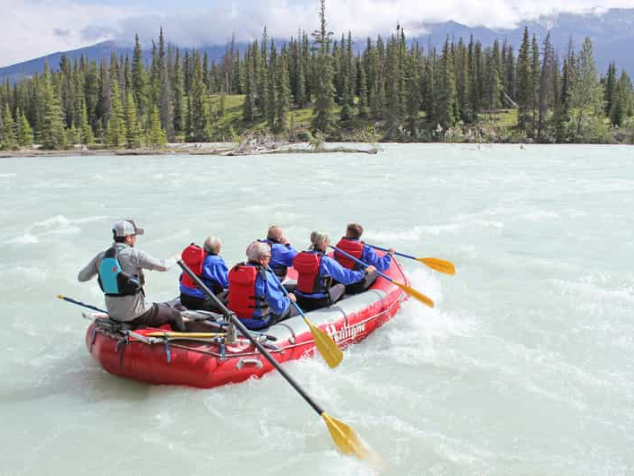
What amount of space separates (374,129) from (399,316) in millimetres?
61031

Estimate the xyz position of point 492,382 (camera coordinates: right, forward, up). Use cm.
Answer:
(198, 694, -163)

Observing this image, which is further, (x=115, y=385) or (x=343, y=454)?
(x=115, y=385)

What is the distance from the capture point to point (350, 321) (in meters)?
7.54

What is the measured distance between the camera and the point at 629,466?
5.37 meters

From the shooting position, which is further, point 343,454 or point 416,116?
point 416,116

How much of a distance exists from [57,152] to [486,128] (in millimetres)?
41476

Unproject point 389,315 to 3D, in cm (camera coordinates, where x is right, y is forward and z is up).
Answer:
(100, 843, -107)

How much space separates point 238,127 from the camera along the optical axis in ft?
253

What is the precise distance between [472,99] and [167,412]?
70133 millimetres

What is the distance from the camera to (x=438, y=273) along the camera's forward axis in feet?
37.9

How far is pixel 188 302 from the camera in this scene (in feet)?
23.9

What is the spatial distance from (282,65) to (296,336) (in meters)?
69.6

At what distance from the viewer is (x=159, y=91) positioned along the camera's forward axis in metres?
78.1

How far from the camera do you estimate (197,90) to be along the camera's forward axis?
74.4 m

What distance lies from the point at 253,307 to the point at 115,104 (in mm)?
63193

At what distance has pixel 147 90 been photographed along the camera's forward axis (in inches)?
3093

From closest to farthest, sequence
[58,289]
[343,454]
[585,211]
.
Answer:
1. [343,454]
2. [58,289]
3. [585,211]

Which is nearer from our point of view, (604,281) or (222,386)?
(222,386)

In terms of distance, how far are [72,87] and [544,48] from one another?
57.8 metres

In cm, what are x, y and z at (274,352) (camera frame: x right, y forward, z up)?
(-46, 657, -123)

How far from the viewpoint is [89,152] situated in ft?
173

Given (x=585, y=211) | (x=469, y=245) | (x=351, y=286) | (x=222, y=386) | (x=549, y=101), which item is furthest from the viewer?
(x=549, y=101)
